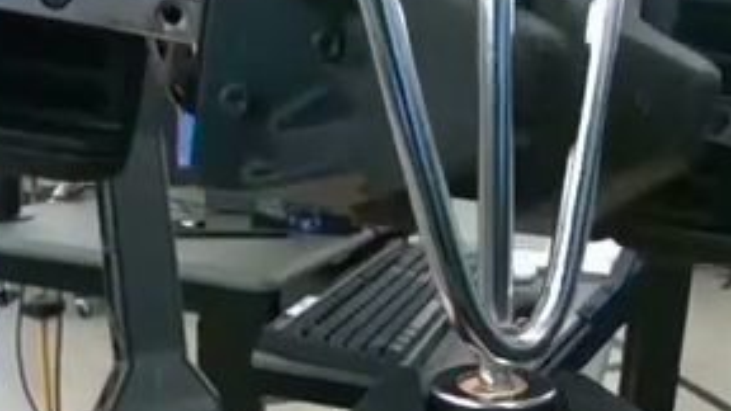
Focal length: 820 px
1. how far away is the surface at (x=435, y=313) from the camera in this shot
0.921 m.
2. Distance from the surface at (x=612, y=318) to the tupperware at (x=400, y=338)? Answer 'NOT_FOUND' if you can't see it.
NOT_FOUND
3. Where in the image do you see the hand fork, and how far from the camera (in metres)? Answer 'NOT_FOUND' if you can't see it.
(x=488, y=130), 0.098 m
